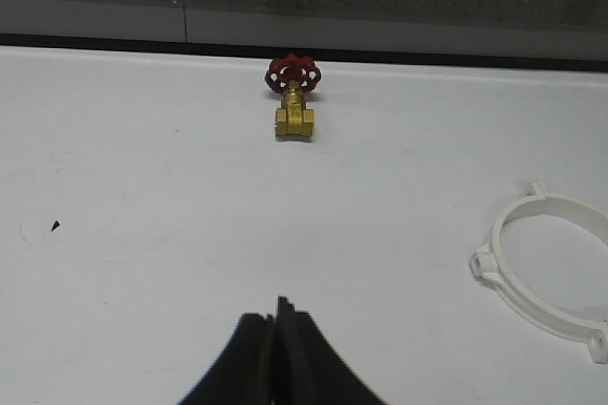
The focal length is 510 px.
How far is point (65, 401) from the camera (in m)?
0.318
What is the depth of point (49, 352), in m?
0.336
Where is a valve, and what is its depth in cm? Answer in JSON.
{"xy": [291, 76], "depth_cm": 48.6}
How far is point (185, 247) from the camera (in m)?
0.394
